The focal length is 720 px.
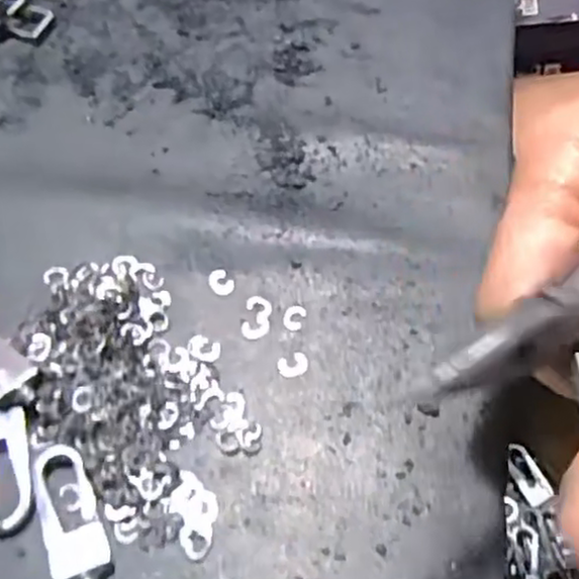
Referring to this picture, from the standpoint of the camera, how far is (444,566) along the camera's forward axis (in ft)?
0.620

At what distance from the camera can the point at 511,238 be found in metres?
0.168

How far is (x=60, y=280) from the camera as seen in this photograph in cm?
24.2

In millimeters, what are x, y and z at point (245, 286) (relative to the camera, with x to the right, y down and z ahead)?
(-15, -1, 239)

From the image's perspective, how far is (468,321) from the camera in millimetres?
228

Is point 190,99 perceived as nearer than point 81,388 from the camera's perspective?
No

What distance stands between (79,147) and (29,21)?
0.077 m

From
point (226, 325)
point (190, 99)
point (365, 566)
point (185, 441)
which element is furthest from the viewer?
point (190, 99)

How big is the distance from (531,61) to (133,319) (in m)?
0.734

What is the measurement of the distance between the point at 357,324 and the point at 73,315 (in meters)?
0.089

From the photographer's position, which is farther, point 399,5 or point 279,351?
point 399,5

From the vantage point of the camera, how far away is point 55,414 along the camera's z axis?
0.700 feet

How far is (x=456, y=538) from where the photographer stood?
7.58 inches

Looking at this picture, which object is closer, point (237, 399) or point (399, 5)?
point (237, 399)

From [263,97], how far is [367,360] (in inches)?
4.76

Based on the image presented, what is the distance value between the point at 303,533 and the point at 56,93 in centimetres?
19.9

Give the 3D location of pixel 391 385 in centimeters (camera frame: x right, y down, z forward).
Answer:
(3.1, 2.9, 21.9)

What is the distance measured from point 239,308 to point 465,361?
0.356ft

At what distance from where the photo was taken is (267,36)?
30.9 cm

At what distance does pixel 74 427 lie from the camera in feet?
0.677

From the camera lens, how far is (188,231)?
0.817 ft

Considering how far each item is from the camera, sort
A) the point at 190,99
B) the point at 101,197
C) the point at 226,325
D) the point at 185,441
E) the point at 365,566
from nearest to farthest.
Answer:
the point at 365,566 < the point at 185,441 < the point at 226,325 < the point at 101,197 < the point at 190,99

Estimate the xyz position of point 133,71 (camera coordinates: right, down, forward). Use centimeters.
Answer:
(-6.2, -8.7, 29.9)
